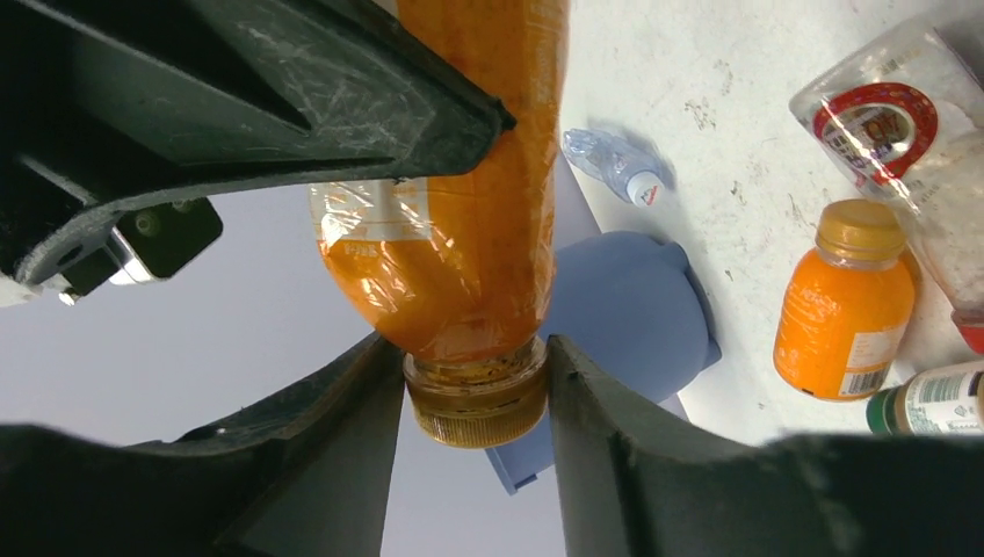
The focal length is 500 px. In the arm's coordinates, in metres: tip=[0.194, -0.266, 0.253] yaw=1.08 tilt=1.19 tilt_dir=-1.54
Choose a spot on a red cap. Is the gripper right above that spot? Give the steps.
Red cap: at (968, 325)
Where the gripper would land: right of the picture
Gap right in the picture ≈ 0.078 m (as if seen from straight overhead; perspective puts the point's pixel left of the landing spot)
Gap up in the picture ≈ -0.073 m
Picture right, in the arm's axes = (cos(yaw), sin(yaw)) = (cos(1.08), sin(1.08)) = (0.471, 0.882)
Picture up, in the arm's axes = (-sin(yaw), cos(yaw)) = (-0.882, 0.471)
Move = gap right × picture right + gap up × picture up = 0.078 × (0.471, 0.882) + (-0.073) × (-0.882, 0.471) = (0.101, 0.034) m
Goal = tip + move = (0.194, -0.266) + (0.101, 0.034) = (0.295, -0.232) m
Distance to move = √(0.101² + 0.034²) = 0.107 m
Lined up (within 0.02 m)? 0.107 ≥ 0.02, so no
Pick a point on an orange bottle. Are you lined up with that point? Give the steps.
Orange bottle: at (848, 301)
Where the gripper would land: right of the picture
Gap right in the picture ≈ 0.054 m (as if seen from straight overhead; perspective puts the point's pixel left of the landing spot)
Gap up in the picture ≈ -0.122 m
Picture right, in the arm's axes = (cos(yaw), sin(yaw)) = (cos(1.08), sin(1.08)) = (0.471, 0.882)
Picture up, in the arm's axes = (-sin(yaw), cos(yaw)) = (-0.882, 0.471)
Move = gap right × picture right + gap up × picture up = 0.054 × (0.471, 0.882) + (-0.122) × (-0.882, 0.471) = (0.133, -0.010) m
Goal = tip + move = (0.194, -0.266) + (0.133, -0.010) = (0.327, -0.276) m
Distance to move = √(0.133² + (-0.010)²) = 0.133 m
Lined up (within 0.02 m)? 0.133 ≥ 0.02, so no
